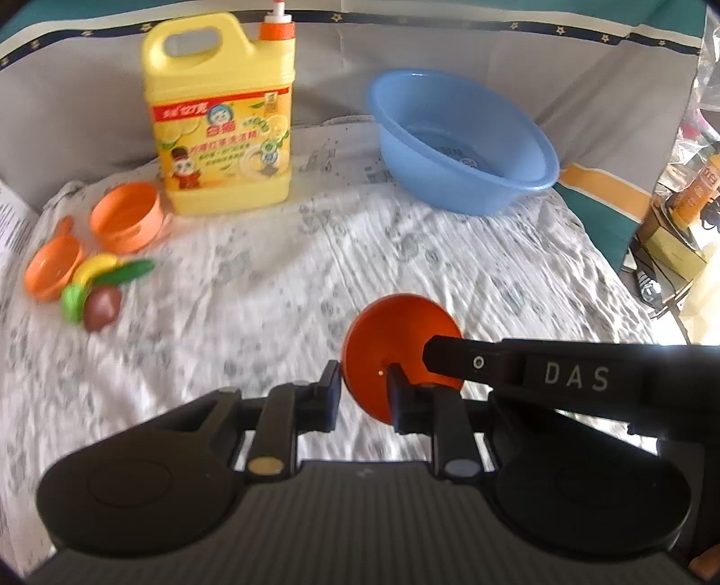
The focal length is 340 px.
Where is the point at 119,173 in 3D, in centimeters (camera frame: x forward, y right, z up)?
(37.4, -35.9, 16.9)

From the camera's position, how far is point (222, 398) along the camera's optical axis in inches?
3.52

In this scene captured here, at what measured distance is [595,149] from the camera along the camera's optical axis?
19.15 inches

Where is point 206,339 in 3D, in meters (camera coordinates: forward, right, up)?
(0.269, -0.137, -0.044)

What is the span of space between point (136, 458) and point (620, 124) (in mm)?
737

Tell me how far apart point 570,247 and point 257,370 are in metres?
0.429

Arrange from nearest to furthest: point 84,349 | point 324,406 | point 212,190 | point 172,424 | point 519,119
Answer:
point 172,424 < point 324,406 < point 84,349 < point 212,190 < point 519,119

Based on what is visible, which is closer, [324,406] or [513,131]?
[324,406]

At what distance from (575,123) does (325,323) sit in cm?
59.5

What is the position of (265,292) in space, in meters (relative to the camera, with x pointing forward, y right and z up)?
(0.305, -0.091, -0.004)

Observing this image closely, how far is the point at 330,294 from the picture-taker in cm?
31.8

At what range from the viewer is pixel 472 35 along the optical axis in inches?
14.89

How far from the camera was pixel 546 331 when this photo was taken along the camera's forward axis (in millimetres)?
325

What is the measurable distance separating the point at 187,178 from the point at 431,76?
0.381 meters

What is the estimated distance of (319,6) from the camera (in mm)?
324

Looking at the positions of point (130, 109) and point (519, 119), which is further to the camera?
point (519, 119)

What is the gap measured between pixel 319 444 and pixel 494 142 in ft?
1.631

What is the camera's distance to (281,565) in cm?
3.6

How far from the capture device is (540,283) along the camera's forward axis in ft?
1.200

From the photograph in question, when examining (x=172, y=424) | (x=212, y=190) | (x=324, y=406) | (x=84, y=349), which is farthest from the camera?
(x=212, y=190)

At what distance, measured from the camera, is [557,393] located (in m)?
0.073

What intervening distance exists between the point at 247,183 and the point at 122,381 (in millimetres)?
240

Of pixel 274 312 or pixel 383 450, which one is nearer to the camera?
pixel 383 450
